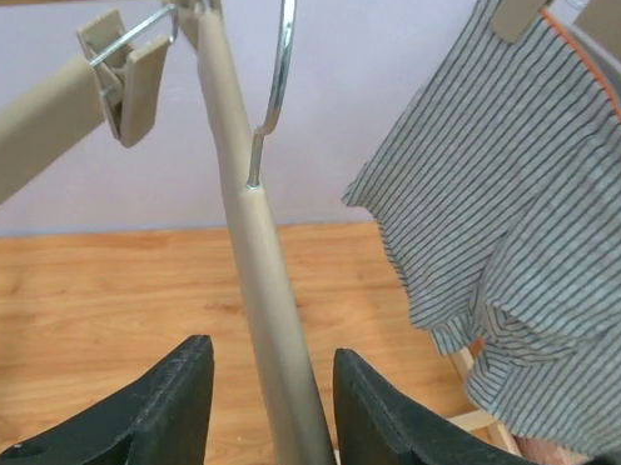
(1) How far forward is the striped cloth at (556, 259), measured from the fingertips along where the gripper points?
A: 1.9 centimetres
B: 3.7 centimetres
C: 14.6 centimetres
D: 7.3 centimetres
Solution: C: 14.6 centimetres
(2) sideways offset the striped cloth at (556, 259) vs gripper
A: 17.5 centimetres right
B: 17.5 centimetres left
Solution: A: 17.5 centimetres right
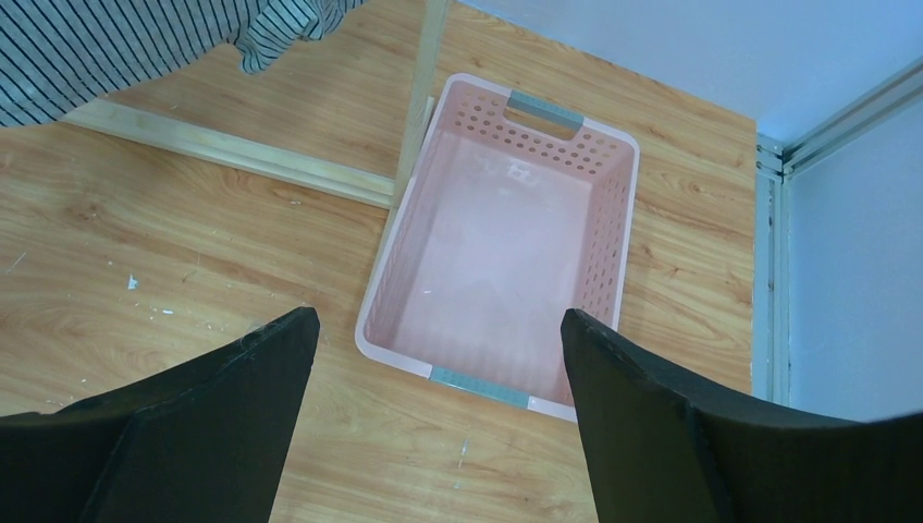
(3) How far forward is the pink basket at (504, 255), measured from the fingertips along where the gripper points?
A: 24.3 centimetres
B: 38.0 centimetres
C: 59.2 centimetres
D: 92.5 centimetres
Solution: A: 24.3 centimetres
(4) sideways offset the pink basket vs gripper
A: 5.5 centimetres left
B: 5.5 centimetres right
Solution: B: 5.5 centimetres right
